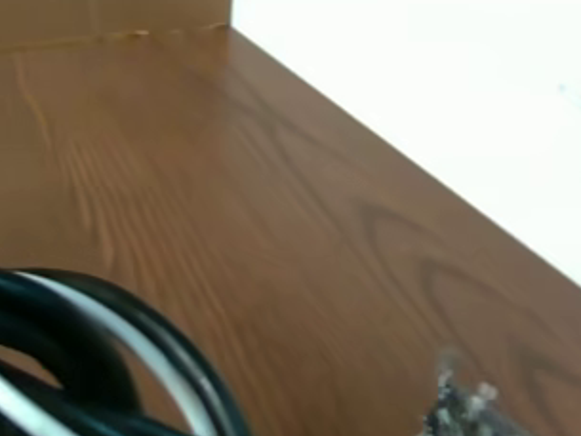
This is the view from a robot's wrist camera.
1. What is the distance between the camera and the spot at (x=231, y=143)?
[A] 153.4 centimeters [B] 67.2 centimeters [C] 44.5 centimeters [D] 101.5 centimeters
B
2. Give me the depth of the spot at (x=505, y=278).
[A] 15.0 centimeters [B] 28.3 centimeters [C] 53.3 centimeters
C
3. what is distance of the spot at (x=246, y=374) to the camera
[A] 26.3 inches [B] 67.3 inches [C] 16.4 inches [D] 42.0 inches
C
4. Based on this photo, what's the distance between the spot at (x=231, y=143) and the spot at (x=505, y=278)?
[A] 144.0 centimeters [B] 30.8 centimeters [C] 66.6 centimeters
B
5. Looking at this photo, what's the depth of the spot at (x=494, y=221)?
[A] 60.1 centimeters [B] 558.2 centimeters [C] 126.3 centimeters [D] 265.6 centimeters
A
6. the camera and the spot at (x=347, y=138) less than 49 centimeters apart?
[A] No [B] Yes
A
